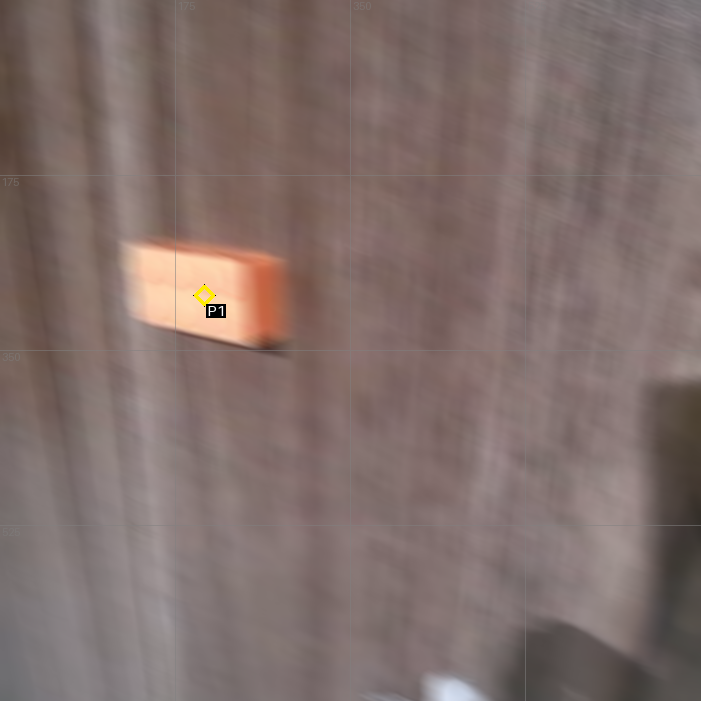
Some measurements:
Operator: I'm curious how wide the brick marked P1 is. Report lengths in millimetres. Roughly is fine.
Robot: 18 millimeters
